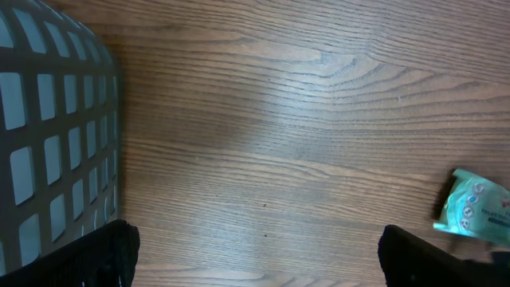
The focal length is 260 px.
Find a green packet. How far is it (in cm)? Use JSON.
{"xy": [475, 214], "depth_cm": 30.2}
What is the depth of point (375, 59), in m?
0.275
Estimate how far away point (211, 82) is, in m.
0.274
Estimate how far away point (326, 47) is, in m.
0.270
